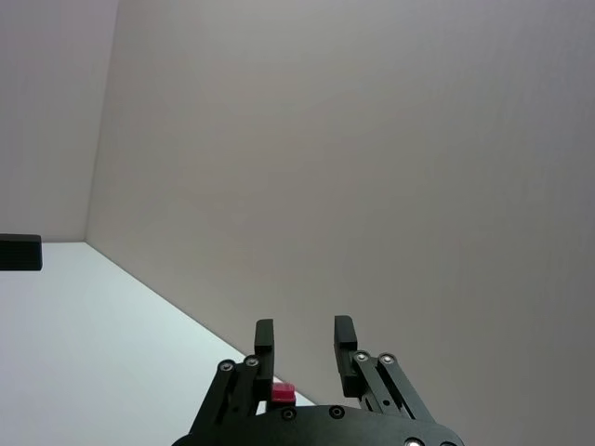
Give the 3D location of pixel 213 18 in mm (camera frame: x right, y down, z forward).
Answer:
(-122, -306, 542)

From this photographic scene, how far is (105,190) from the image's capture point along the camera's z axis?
2.449 ft

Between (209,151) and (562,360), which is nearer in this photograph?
(562,360)

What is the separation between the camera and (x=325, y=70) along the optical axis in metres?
0.429

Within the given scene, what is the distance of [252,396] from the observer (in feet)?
0.459

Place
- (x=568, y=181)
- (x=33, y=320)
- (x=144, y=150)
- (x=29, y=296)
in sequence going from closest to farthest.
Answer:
(x=568, y=181) < (x=33, y=320) < (x=29, y=296) < (x=144, y=150)

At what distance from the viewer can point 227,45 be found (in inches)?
20.74

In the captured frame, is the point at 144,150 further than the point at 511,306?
Yes

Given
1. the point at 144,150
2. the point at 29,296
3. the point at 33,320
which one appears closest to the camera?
the point at 33,320

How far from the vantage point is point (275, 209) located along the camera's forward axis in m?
0.481

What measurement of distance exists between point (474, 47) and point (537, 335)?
0.261 meters

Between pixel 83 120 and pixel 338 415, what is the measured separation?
2.591 feet

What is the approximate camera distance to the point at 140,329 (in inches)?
20.14

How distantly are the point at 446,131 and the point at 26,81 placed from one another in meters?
0.695

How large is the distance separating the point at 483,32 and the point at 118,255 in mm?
693

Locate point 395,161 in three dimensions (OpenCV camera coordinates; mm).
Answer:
(104, -65, 380)

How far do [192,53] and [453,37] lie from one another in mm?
397

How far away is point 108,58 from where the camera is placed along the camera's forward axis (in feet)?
2.353

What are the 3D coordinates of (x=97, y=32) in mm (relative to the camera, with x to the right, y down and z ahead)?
(-374, -361, 684)

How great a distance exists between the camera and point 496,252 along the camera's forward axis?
1.065 feet

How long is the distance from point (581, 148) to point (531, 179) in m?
0.040

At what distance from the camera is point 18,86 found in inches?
24.66

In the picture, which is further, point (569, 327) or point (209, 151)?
point (209, 151)
